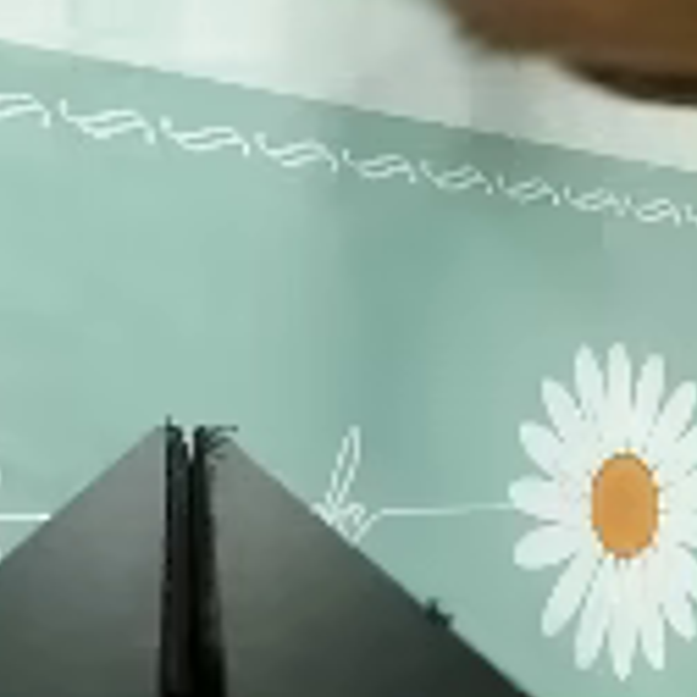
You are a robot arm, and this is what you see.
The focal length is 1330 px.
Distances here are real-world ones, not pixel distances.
distance the spot at pixel <600, 633> to the spot at pixel <2, 323> ... 25 cm
estimated 3D distance, the spot at pixel <273, 69> to the spot at pixel <484, 533> ... 17 cm
camera depth of the spot at pixel <600, 633> ... 49 cm
